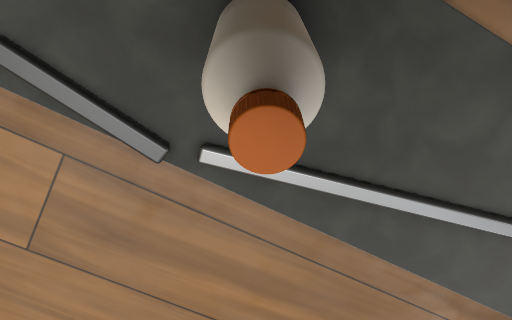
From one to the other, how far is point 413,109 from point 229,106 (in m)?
0.21

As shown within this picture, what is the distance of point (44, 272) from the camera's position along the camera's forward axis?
0.46 metres

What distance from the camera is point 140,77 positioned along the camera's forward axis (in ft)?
1.17

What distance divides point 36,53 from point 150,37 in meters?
0.09

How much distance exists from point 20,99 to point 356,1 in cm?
27.4

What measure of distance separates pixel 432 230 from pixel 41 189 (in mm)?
363

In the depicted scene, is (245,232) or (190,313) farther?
(190,313)

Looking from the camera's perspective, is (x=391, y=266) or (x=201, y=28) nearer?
(x=201, y=28)

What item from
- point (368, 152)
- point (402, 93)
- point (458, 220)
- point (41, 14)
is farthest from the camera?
point (458, 220)

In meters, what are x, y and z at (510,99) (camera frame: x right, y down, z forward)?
(0.206, -0.049, 0.369)

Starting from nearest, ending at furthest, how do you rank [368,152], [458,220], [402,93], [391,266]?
[402,93], [368,152], [458,220], [391,266]

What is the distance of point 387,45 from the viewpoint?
34.7 centimetres

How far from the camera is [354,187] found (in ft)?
1.30

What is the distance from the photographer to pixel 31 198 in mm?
413

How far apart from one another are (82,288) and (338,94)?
0.32 meters

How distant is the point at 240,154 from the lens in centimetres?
18.7

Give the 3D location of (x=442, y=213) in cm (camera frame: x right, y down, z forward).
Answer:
(16.9, 4.8, 41.2)

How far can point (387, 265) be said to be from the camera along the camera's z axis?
455mm

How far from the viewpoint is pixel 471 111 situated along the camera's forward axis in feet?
1.22

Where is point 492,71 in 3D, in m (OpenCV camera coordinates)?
(0.186, -0.069, 0.357)

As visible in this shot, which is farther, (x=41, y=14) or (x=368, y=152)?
(x=368, y=152)

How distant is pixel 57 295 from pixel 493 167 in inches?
17.32

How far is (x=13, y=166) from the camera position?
15.63 inches
